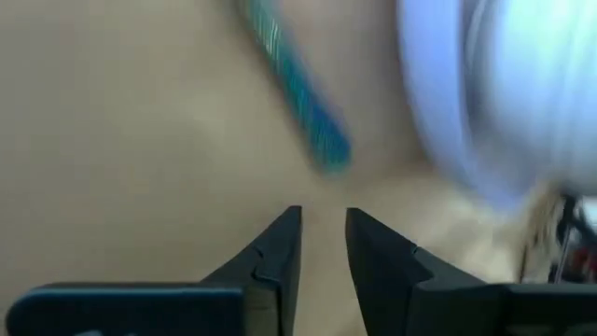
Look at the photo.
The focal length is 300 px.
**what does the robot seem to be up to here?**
probably reaching for the thin teal object

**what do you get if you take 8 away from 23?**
15

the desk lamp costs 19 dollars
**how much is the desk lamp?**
19 dollars

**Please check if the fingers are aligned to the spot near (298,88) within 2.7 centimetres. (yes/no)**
No

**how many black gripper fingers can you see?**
two

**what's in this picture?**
a blurry close-up of a black gripper over a tan surface, with a thin teal stick-like object and a rounded white object nearby.

